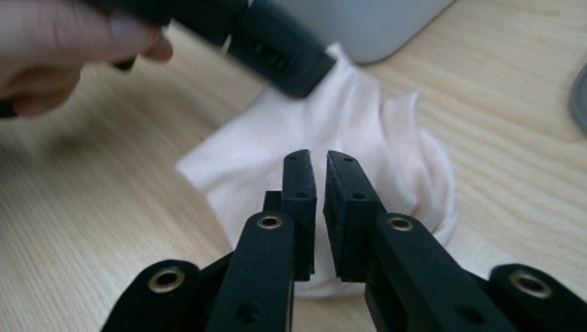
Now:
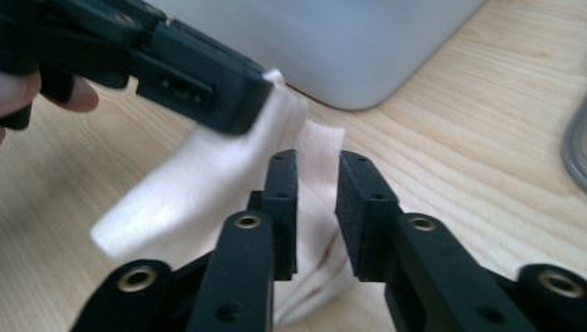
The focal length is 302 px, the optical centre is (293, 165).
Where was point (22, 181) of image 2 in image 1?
[33, 127]
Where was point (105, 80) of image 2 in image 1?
moved
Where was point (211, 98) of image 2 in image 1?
moved
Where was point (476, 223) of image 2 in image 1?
[481, 166]
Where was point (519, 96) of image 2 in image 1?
[528, 52]
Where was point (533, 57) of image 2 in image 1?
[544, 16]
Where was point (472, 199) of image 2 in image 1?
[477, 145]
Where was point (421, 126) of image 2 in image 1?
[428, 79]
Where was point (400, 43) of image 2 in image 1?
out of view
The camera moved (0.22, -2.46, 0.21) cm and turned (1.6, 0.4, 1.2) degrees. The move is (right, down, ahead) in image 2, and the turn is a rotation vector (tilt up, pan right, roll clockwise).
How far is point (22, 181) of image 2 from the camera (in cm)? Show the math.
Match in image 1: (33, 127)
Lens distortion: small
With the camera's turn undone = (33, 127) rotated by (-1.6, -0.4, -1.2) degrees = (29, 141)
Disparity in y = 141 - 181 = -40 px
Pixels from centre = 141 - 165 = -24 px
Depth = (focal length * move down - pixels from centre * move ahead) / disparity = (302 * (-2.46) - (-24) * 0.21) / (-40) = (-742.92 - (-5.04)) / (-40) = -737.88 / (-40) = 18.4 cm
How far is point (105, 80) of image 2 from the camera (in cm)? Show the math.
Match in image 1: it moved, so can't triangulate
Depth by eye ≈ 8.4 cm
